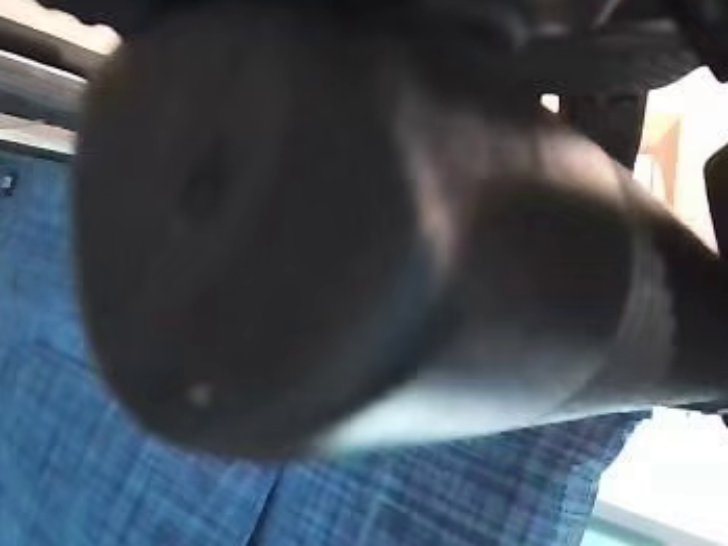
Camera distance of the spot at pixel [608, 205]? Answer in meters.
0.059
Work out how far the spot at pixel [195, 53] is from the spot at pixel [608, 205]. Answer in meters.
0.038
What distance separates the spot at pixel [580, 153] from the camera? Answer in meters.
0.057
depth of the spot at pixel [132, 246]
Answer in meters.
0.044
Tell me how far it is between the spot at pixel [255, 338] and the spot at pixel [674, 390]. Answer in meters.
0.057
